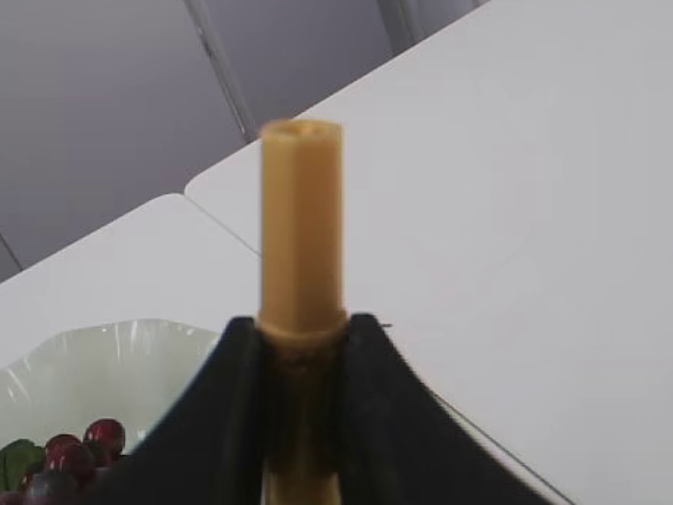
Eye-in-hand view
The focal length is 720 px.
proximity winner the point at [547, 359] vs the point at [112, 115]:
The point at [547, 359].
proximity winner the point at [417, 225] vs the point at [486, 124]:
The point at [417, 225].
proximity winner the point at [255, 445] vs the point at [526, 200]:
The point at [255, 445].
the point at [417, 225] distance from the point at [262, 28]:
30.0 inches.
3D distance between the point at [486, 124] and the point at [547, 359]:
10.6 inches.
